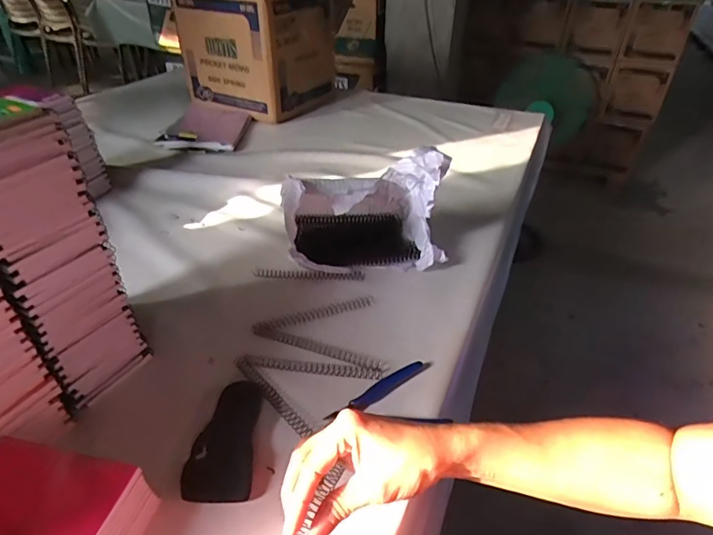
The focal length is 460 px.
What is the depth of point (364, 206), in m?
0.593
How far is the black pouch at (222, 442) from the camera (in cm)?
44.4
